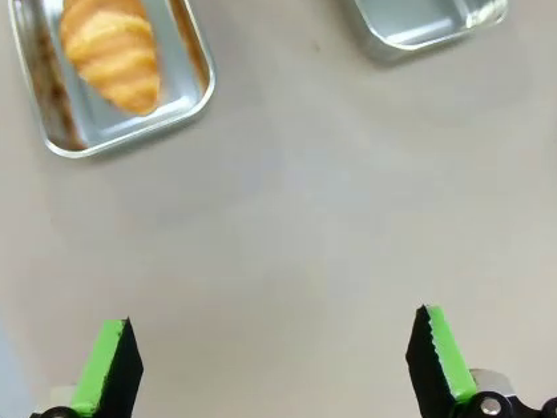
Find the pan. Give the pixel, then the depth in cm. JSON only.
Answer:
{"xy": [39, 105], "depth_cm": 30.3}

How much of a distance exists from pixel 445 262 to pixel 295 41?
0.703 ft

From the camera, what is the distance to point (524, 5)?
0.39 m

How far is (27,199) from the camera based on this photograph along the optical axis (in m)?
0.35

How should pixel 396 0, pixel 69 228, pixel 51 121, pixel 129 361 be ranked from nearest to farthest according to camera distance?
pixel 129 361, pixel 51 121, pixel 69 228, pixel 396 0

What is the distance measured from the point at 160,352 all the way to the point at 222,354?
49mm

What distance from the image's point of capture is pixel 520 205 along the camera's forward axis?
381 millimetres

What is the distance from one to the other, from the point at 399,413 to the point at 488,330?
102mm

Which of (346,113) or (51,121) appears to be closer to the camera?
(51,121)

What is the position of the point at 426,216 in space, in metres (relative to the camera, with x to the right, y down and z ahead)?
(0.118, 0.006, 0.375)

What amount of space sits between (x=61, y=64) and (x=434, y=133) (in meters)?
0.31

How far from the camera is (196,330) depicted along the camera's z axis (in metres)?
0.36

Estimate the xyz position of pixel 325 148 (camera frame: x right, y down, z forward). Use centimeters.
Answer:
(3.6, -4.7, 37.0)

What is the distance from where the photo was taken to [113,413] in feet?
0.36

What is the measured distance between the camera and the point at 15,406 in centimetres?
119.0

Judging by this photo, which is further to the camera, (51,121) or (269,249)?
(269,249)

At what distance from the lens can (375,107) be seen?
374mm

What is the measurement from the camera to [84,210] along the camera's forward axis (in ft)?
1.17
